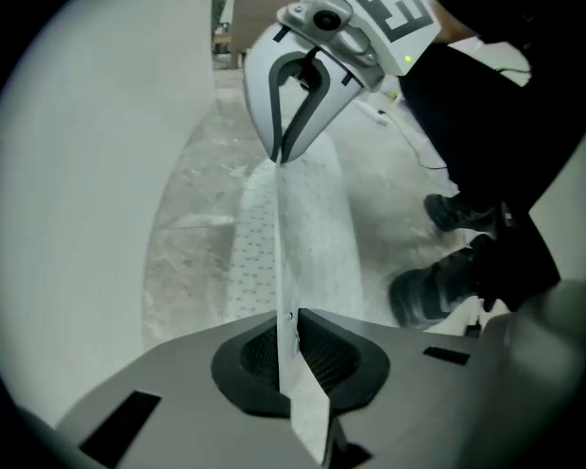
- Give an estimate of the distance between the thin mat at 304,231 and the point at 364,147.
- approx. 41.3cm
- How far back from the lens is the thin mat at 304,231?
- approx. 22.5cm
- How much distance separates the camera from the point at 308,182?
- approx. 28.8cm
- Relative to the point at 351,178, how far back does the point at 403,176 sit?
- approx. 7.0cm
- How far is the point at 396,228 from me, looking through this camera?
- approx. 28.5cm
